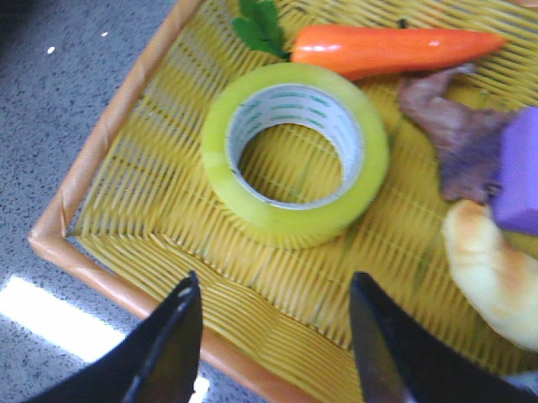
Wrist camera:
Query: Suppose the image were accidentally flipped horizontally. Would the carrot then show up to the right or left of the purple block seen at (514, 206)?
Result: right
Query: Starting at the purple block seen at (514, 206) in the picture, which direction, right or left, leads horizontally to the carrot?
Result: left
